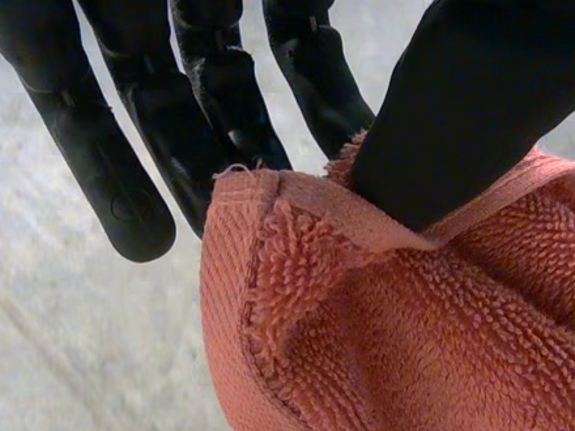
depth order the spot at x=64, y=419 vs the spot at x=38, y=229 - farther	The spot at x=38, y=229
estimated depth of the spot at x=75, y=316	71.7 cm
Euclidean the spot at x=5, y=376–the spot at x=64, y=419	9.6 cm
